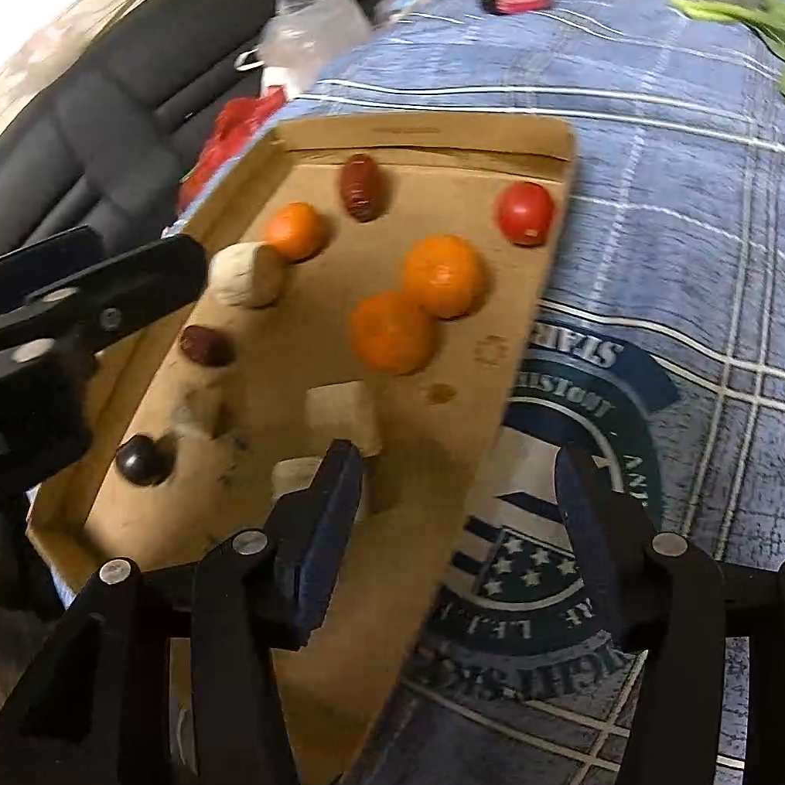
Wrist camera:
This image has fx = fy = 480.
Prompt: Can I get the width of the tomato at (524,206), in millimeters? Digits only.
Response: 27

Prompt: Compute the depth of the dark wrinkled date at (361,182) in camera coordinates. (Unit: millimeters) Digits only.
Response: 251

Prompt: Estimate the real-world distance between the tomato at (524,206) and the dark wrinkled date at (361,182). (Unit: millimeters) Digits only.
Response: 95

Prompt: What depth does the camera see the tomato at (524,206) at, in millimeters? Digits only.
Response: 212

